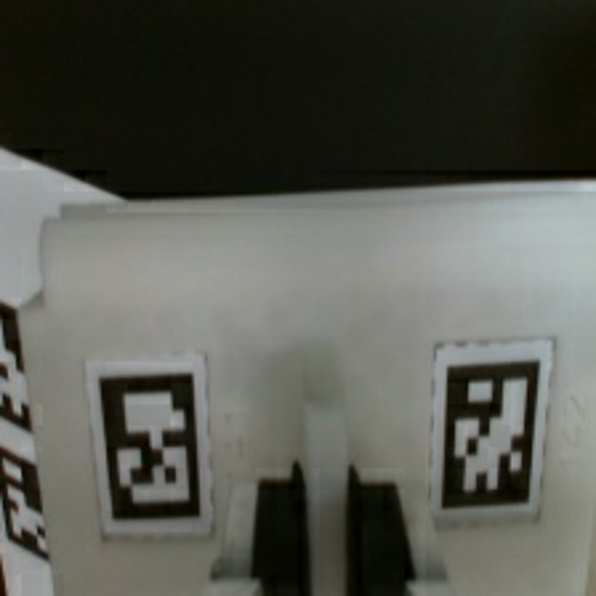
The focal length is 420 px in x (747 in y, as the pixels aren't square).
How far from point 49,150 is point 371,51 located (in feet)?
0.47

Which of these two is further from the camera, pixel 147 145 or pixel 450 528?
pixel 147 145

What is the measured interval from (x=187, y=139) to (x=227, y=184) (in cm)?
1.9

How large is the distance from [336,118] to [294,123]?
1.6 centimetres

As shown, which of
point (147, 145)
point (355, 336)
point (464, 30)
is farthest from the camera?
point (147, 145)

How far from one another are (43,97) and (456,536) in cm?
18.7

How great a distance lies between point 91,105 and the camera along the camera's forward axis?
0.18 metres

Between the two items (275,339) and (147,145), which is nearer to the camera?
(275,339)

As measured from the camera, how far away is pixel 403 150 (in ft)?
0.50

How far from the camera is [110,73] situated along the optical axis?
0.17 meters

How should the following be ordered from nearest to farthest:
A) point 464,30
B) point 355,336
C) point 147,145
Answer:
point 355,336, point 464,30, point 147,145

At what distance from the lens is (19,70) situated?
180 millimetres

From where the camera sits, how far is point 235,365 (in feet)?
0.28

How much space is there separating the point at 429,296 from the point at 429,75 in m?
0.08

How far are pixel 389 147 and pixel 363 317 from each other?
8.1 cm

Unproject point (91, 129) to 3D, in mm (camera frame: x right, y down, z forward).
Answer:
(-90, -39, 180)

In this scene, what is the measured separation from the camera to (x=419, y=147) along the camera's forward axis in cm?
15.2

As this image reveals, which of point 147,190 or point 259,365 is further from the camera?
point 147,190

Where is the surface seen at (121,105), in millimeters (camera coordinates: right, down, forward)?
(-75, -44, 174)

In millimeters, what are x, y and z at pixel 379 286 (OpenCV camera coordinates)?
(15, -1, 82)

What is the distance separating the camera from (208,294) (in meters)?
0.08

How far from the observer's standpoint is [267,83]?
15.8 cm

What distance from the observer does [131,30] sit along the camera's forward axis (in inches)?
6.50
